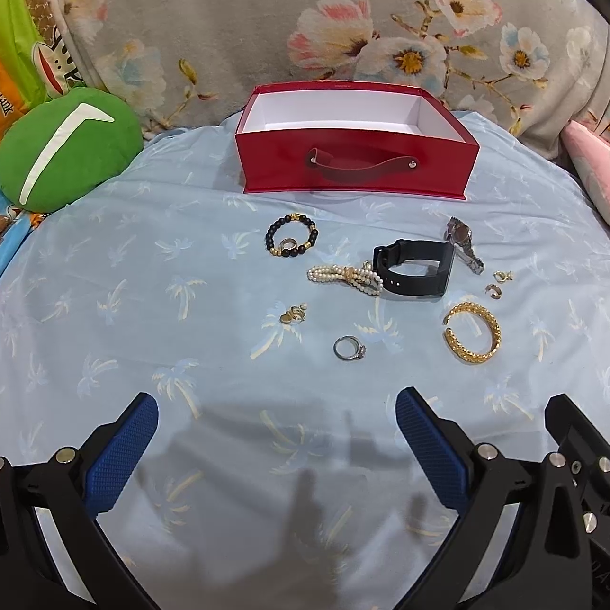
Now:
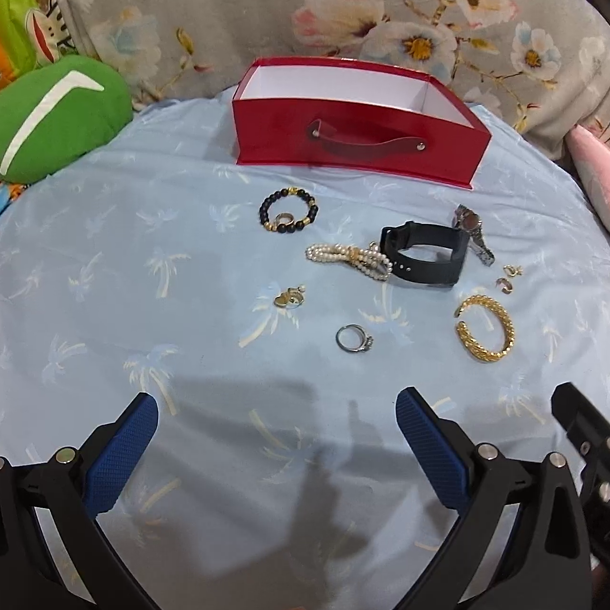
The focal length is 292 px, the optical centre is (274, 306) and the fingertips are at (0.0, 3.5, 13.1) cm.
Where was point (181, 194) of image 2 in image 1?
[195, 224]
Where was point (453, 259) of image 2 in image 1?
[438, 272]
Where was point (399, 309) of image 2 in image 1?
[390, 321]
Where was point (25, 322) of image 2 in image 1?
[58, 343]
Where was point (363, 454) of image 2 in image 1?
[357, 447]
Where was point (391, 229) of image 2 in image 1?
[382, 248]
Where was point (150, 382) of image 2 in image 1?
[175, 391]
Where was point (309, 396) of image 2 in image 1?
[311, 399]
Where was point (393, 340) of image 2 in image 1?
[384, 349]
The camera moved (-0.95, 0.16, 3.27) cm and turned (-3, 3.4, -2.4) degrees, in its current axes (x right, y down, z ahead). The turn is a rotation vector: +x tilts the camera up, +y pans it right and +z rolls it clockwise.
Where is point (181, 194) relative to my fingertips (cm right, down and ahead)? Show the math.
In image 1: (195, 224)
Lens distortion: too large to triangulate
Depth by eye: about 29.9 cm
Right of the camera: about -10.4 cm
Down from the camera: about -12.6 cm
Offset = (right, down, depth) - fingertips = (-10.4, -12.6, 29.9) - (0.0, 3.5, 13.1) = (-10.4, -16.1, 16.8) cm
Would closing now pinch that exact spot? no
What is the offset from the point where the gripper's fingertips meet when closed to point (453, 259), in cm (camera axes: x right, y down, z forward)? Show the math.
In image 1: (438, 272)
Lens distortion: too large to triangulate
Depth by eye: about 19.2 cm
Right of the camera: about 13.7 cm
Down from the camera: about -3.6 cm
Offset = (right, down, depth) - fingertips = (13.7, -3.6, 19.2) - (0.0, 3.5, 13.1) = (13.7, -7.1, 6.1) cm
Would closing now pinch that exact spot? no
